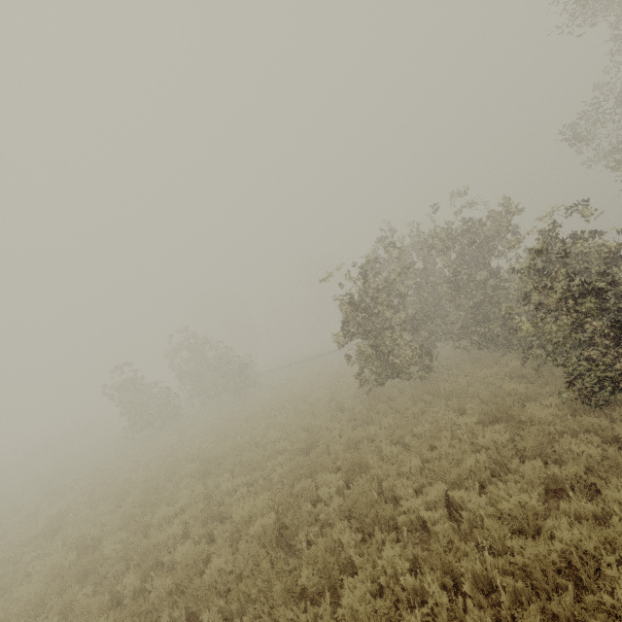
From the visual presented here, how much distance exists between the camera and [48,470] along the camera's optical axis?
22.0 meters

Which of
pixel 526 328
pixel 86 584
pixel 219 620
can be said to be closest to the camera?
pixel 219 620

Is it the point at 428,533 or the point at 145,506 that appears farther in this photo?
the point at 145,506

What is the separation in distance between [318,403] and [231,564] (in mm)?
9988

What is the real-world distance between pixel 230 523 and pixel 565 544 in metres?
7.11

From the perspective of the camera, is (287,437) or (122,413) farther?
(122,413)

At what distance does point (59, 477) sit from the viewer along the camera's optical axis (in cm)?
1859

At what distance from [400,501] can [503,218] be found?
10492mm

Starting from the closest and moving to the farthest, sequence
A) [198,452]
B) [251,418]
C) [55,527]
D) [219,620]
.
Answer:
1. [219,620]
2. [55,527]
3. [198,452]
4. [251,418]

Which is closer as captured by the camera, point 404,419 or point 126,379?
point 404,419

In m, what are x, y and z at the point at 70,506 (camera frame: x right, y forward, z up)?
(-10.10, 13.05, -8.22)

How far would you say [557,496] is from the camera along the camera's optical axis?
545cm

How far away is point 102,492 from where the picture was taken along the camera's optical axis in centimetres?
1250

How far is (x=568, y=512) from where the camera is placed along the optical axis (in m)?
4.77

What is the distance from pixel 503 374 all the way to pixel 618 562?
26.4ft

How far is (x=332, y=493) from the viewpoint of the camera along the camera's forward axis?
741 centimetres

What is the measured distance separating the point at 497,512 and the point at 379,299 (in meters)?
7.13

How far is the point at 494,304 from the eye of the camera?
1261cm

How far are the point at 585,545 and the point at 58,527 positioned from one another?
1496 cm

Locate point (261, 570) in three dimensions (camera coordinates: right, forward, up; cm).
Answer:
(-82, 521, -434)

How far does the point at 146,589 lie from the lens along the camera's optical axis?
641cm

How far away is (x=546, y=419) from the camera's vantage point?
7.40 meters

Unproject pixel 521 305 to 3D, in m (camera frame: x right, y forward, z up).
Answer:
(5.67, 8.38, 0.14)
